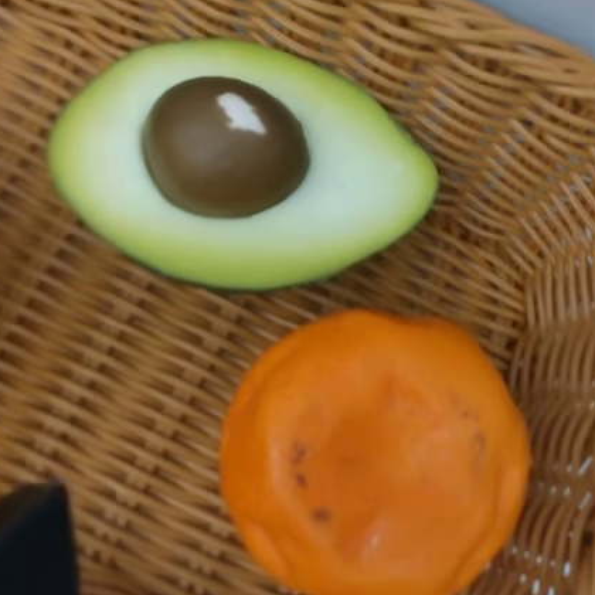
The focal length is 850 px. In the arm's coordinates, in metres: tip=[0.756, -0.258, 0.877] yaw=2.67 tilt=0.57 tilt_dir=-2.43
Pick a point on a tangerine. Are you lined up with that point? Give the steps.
Tangerine: pixel (373, 458)
Spot straight below the gripper: (336, 491)
Error right in the picture ≈ 0.008 m
Error up in the picture ≈ 0.006 m
Picture right, in the arm's axes = (cos(yaw), sin(yaw)) = (cos(2.67), sin(2.67)) = (-0.891, 0.454)
Picture up, in the arm's axes = (-sin(yaw), cos(yaw)) = (-0.454, -0.891)
Move = error right × picture right + error up × picture up = 0.008 × (-0.891, 0.454) + 0.006 × (-0.454, -0.891) = (-0.010, -0.002) m
Target = tip + move = (0.756, -0.258) + (-0.010, -0.002) = (0.746, -0.260) m
Distance to move = √((-0.010)² + (-0.002)²) = 0.010 m
Lined up (within 0.02 m)? 0.010 < 0.02, so yes
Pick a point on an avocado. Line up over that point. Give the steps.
Avocado: pixel (241, 162)
Spot straight below the gripper: (336, 491)
Error right in the picture ≈ -0.021 m
Error up in the picture ≈ 0.075 m
Picture right, in the arm's axes = (cos(yaw), sin(yaw)) = (cos(2.67), sin(2.67)) = (-0.891, 0.454)
Picture up, in the arm's axes = (-sin(yaw), cos(yaw)) = (-0.454, -0.891)
Move = error right × picture right + error up × picture up = -0.021 × (-0.891, 0.454) + 0.075 × (-0.454, -0.891) = (-0.015, -0.076) m
Target = tip + move = (0.756, -0.258) + (-0.015, -0.076) = (0.741, -0.334) m
Distance to move = √((-0.015)² + (-0.076)²) = 0.077 m
Lined up before the move (within 0.02 m)? 0.077 ≥ 0.02, so no
